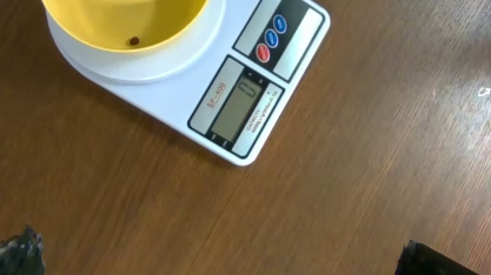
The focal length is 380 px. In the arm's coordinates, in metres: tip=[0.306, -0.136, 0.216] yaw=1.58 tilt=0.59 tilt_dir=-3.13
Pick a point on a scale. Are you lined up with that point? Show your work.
Scale: pixel (253, 89)
Going straight down, the gripper lands at: (223, 203)
Error right in the picture ≈ 0.024 m
Error up in the picture ≈ 0.092 m
Picture right, in the arm's axes = (cos(yaw), sin(yaw)) = (cos(1.58), sin(1.58)) = (-0.009, 1.000)
Picture up, in the arm's axes = (-sin(yaw), cos(yaw)) = (-1.000, -0.009)
Move = error right × picture right + error up × picture up = 0.024 × (-0.009, 1.000) + 0.092 × (-1.000, -0.009) = (-0.092, 0.023) m
New position = tip + move = (0.306, -0.136) + (-0.092, 0.023) = (0.214, -0.113) m
Length of the move = √((-0.092)² + 0.023²) = 0.095 m
Lined up (within 0.02 m)? 0.095 ≥ 0.02, so no
